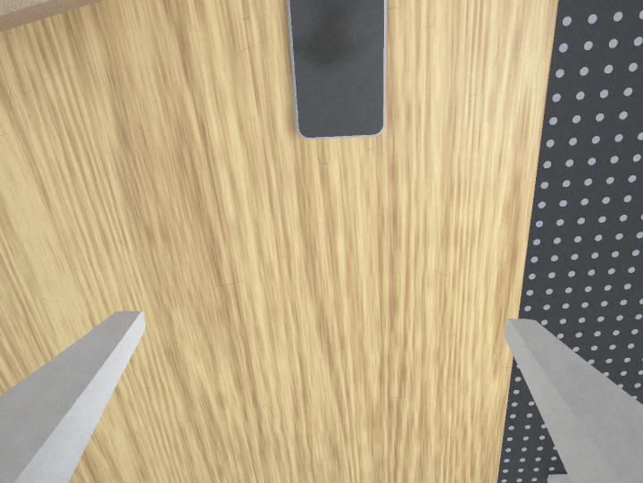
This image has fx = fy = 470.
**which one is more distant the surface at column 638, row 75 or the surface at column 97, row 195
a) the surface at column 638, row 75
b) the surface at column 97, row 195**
a)

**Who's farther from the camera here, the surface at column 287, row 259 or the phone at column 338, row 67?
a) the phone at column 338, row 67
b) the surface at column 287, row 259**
b)

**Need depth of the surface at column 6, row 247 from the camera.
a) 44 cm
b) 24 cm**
a)

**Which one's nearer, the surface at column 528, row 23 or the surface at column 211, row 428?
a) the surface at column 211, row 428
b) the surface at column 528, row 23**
b)

